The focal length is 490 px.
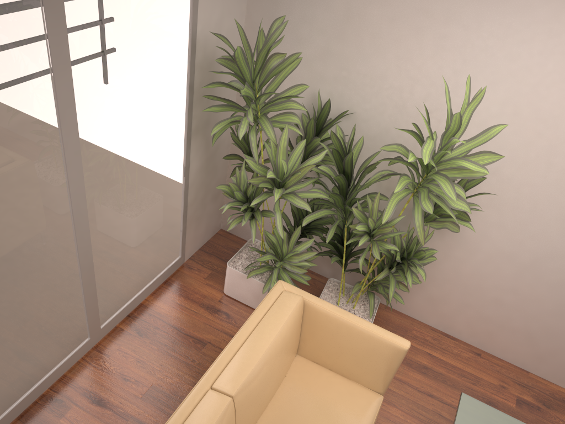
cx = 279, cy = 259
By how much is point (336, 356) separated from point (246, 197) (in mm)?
1158

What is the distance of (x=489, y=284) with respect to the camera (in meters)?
3.57

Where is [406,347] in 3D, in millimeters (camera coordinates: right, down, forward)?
(718, 495, 2733)

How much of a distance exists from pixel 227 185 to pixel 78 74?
1169mm

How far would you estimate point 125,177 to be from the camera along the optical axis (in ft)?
9.31

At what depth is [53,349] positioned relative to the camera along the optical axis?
115 inches

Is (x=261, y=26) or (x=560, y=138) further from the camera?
(x=261, y=26)

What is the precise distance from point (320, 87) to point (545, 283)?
2.06m

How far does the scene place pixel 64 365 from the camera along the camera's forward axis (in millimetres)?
3084

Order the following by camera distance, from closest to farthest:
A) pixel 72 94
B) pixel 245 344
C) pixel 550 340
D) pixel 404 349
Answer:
1. pixel 72 94
2. pixel 245 344
3. pixel 404 349
4. pixel 550 340

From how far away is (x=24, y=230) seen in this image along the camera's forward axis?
2.30 m

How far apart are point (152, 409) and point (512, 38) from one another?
3.02 metres

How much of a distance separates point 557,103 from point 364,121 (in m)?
1.14

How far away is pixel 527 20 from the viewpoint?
261cm

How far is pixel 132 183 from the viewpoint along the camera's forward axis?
2924 mm

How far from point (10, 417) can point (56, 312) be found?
0.66 meters

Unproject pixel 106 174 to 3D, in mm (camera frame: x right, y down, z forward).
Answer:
(-945, -464, 2673)

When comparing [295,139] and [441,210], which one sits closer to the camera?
[441,210]

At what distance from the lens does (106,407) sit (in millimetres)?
3017

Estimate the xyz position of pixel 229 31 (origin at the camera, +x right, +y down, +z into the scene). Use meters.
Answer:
(-0.32, -1.50, 3.21)

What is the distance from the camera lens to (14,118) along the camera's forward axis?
199 centimetres

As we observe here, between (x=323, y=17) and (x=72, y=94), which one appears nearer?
(x=72, y=94)

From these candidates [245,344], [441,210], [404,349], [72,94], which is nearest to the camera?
[72,94]
